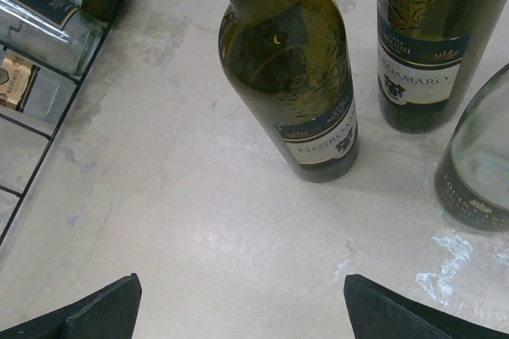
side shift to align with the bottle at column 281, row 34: right 2.1cm
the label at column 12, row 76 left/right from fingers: left 28.0cm
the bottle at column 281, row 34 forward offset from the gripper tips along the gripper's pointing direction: 10.0cm
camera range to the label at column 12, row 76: 43.9cm
